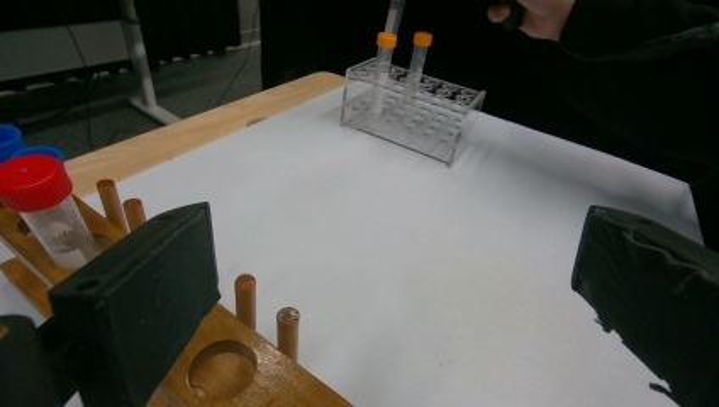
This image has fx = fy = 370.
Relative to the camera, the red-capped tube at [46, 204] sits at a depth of 13.2 centimetres.
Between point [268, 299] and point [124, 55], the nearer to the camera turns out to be point [268, 299].
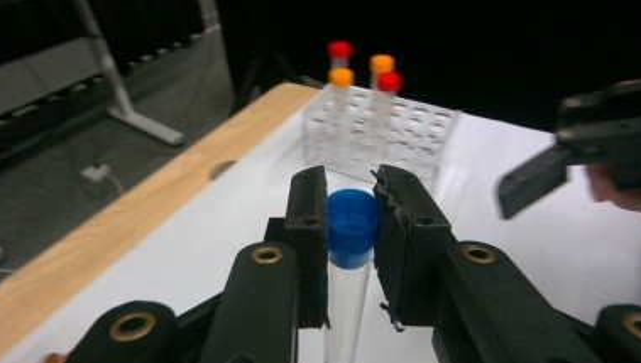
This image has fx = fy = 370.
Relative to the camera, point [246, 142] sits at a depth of 52.2 centimetres.
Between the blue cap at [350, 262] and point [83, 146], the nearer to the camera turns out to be the blue cap at [350, 262].
